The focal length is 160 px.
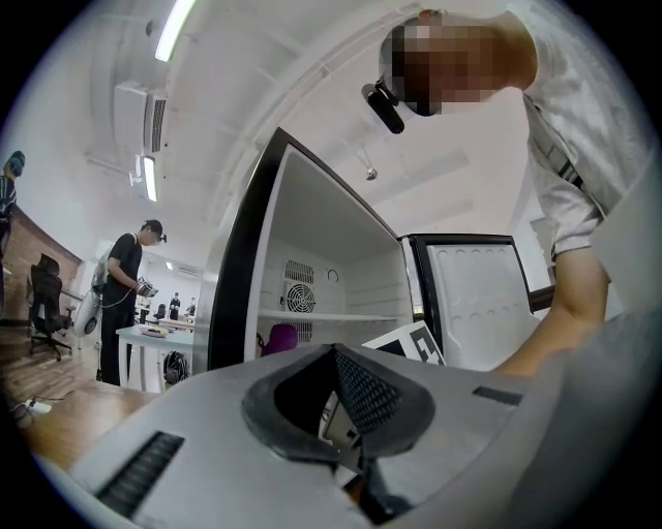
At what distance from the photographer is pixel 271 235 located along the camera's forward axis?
349mm

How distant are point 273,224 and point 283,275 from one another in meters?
0.122

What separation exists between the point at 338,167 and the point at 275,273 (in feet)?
9.782

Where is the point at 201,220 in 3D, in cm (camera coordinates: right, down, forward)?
(-366.2, -122.0, 356.1)

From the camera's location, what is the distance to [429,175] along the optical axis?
2.696 metres

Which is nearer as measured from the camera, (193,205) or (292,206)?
(292,206)

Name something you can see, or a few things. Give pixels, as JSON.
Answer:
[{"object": "distant dark-clothed person", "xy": [123, 300]}]

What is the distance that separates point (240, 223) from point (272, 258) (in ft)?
0.837

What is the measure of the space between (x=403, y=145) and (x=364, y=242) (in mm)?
2994

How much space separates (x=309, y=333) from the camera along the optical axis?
14.64 inches

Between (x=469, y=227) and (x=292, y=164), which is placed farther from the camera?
(x=469, y=227)

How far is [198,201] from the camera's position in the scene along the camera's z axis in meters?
2.939

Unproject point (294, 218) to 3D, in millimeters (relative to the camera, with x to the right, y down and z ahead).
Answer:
(-74, -90, 299)

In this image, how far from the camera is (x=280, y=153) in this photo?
0.508ft

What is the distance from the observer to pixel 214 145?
1.897m

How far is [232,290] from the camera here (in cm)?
9.0

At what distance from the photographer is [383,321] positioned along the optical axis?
38.9cm

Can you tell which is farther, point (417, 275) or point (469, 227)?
point (469, 227)
